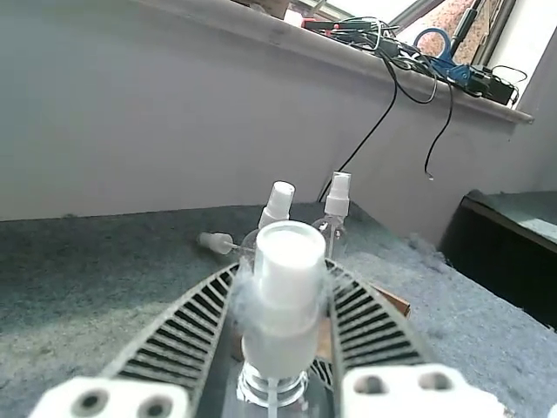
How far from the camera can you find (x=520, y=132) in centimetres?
114.3

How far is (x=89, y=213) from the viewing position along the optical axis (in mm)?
471

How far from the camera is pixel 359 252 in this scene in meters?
0.631

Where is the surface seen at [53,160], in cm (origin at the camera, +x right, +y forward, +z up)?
(-23.6, 41.4, 4.9)

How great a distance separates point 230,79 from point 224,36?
53 millimetres

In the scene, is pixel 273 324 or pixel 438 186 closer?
pixel 273 324

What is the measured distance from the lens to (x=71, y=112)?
1.328 ft

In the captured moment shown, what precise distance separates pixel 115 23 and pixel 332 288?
393 mm

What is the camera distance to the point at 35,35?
0.356 m

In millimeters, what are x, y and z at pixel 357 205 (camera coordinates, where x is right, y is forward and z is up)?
(165, 827, 5)

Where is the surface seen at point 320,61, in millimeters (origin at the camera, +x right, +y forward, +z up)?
(62, 586, 218)

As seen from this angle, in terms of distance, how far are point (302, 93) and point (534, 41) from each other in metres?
0.897

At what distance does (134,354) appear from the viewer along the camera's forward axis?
0.089 metres

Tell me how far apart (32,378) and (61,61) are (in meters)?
0.283

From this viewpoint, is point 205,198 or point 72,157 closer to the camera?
point 72,157

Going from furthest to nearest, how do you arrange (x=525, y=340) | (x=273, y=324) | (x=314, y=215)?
(x=314, y=215)
(x=525, y=340)
(x=273, y=324)

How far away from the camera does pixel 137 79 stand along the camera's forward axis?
1.417 feet

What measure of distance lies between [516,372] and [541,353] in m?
0.081

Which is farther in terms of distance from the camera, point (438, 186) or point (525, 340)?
point (438, 186)

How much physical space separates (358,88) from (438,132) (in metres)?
0.310

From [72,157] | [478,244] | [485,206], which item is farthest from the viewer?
[478,244]

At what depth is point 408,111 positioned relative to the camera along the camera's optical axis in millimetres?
773

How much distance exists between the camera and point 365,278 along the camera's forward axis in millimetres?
553
